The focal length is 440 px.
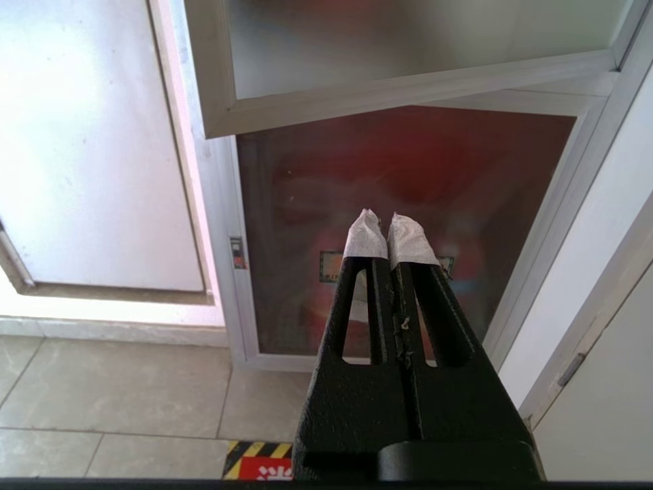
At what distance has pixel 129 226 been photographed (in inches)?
43.45

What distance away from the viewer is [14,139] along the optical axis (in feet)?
3.151

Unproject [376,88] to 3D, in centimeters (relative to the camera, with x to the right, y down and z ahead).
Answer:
(5.3, -16.4, 45.9)

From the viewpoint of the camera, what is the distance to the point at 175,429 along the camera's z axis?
1.142 metres

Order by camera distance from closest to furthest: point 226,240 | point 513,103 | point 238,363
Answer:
point 513,103
point 226,240
point 238,363

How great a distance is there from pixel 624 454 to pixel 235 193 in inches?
29.64

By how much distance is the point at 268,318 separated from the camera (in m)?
0.998

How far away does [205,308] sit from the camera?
125.1 cm

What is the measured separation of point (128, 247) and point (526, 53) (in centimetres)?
100.8

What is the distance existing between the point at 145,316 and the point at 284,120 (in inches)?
40.47

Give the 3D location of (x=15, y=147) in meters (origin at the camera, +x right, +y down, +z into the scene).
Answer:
(-0.670, -0.211, 0.973)

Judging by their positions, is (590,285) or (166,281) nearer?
(590,285)

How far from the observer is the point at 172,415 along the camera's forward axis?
1.171m

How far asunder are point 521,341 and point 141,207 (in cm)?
93.7

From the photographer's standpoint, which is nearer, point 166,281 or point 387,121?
point 387,121

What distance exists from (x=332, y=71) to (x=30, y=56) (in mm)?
722

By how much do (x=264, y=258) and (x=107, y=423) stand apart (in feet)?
2.212

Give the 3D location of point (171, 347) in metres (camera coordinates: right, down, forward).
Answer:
(-0.463, 0.306, 1.329)

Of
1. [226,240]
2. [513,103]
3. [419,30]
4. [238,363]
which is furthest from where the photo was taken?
[238,363]

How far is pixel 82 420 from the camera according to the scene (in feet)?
3.773

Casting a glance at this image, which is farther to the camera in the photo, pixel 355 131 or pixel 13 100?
pixel 13 100

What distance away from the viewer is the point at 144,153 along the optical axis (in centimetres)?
96.4

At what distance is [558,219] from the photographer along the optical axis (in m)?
0.773
